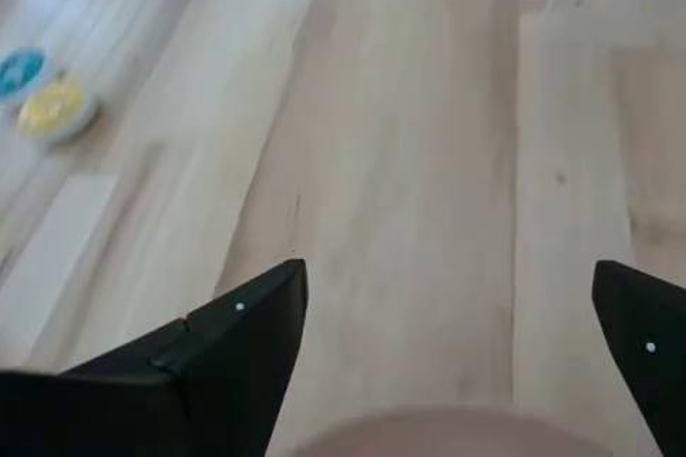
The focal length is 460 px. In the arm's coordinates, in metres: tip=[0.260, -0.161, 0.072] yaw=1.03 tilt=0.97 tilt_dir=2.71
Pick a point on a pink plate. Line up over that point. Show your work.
Pink plate: at (423, 433)
Going straight down, the gripper lands at: (475, 372)
Error right in the picture ≈ -0.020 m
Error up in the picture ≈ -0.020 m
Picture right, in the arm's axes = (cos(yaw), sin(yaw)) = (cos(1.03), sin(1.03)) = (0.515, 0.857)
Picture up, in the arm's axes = (-sin(yaw), cos(yaw)) = (-0.857, 0.515)
Move = error right × picture right + error up × picture up = -0.020 × (0.515, 0.857) + (-0.020) × (-0.857, 0.515) = (0.007, -0.027) m
New position = tip + move = (0.260, -0.161) + (0.007, -0.027) = (0.267, -0.188) m
Distance to move = √(0.007² + (-0.027)²) = 0.028 m
Lined up already (within 0.02 m)? 0.028 ≥ 0.02, so no
